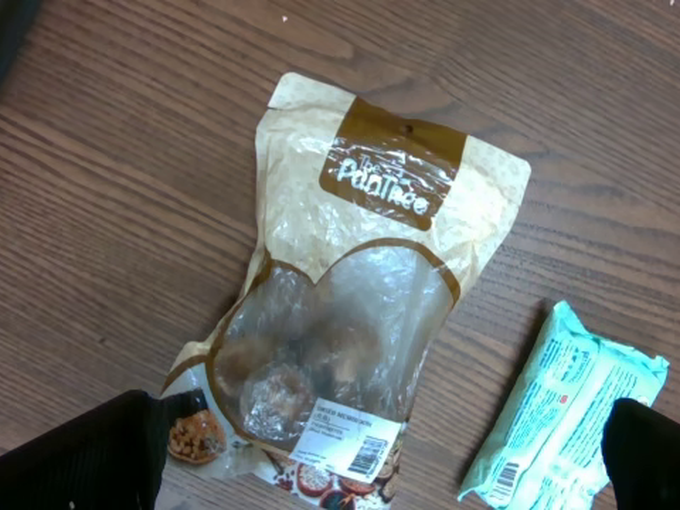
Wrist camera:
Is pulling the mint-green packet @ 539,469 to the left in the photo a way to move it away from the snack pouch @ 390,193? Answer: No.
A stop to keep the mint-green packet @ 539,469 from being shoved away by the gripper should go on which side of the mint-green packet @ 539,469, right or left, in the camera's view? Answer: Right.
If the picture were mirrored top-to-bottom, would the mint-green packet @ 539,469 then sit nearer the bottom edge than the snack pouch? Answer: No.
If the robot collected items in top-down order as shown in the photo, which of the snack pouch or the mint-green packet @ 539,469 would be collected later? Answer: The mint-green packet.
